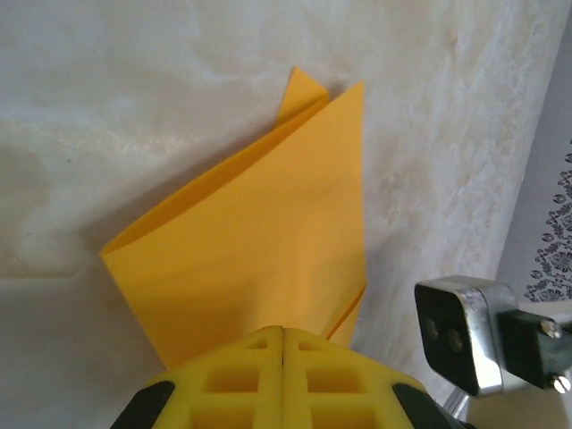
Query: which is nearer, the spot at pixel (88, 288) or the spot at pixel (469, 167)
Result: spot at pixel (88, 288)
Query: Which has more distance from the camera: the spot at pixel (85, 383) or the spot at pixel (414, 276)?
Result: spot at pixel (414, 276)
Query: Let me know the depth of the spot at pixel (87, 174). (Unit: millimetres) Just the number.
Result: 67
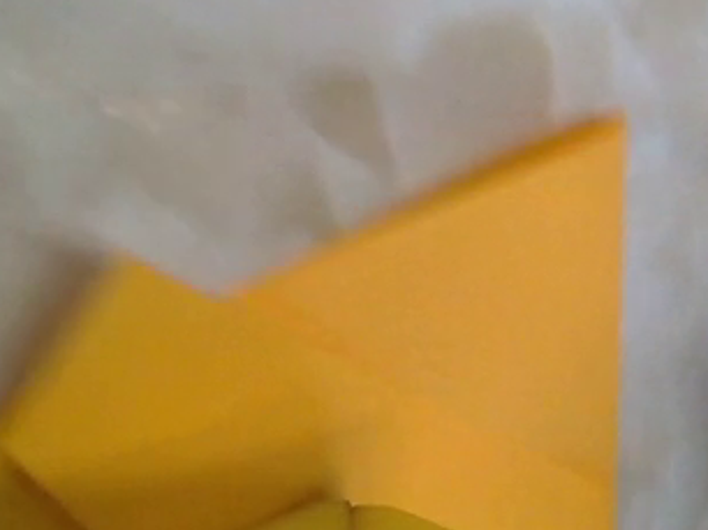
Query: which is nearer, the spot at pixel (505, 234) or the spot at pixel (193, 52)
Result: spot at pixel (193, 52)
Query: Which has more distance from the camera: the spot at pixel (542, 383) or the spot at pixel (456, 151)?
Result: spot at pixel (542, 383)
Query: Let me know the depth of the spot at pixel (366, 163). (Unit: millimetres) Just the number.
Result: 89
